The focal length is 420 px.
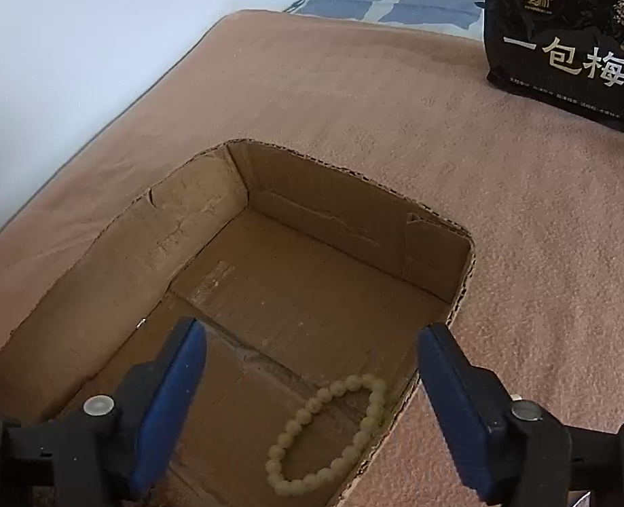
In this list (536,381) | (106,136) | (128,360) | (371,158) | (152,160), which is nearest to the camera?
(536,381)

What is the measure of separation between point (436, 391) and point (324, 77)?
0.355 m

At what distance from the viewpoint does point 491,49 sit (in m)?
0.313

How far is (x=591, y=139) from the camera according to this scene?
285mm

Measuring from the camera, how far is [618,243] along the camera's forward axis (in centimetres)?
22.5

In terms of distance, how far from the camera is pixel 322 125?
0.340 meters

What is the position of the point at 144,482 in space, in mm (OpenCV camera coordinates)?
(-31, 44, 65)

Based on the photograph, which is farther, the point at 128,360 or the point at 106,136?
the point at 106,136

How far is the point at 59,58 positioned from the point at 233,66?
197mm

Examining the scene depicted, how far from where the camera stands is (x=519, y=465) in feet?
0.215

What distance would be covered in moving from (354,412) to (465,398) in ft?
0.387

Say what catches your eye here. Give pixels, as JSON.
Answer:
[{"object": "pale bead bracelet", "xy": [327, 432]}]

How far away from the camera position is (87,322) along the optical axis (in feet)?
0.720

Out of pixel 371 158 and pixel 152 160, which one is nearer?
pixel 371 158

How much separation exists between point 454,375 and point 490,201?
0.203 meters

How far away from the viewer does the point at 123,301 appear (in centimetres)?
23.6

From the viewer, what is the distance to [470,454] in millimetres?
77

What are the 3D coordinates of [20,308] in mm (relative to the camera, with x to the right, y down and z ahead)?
(-230, 49, 272)
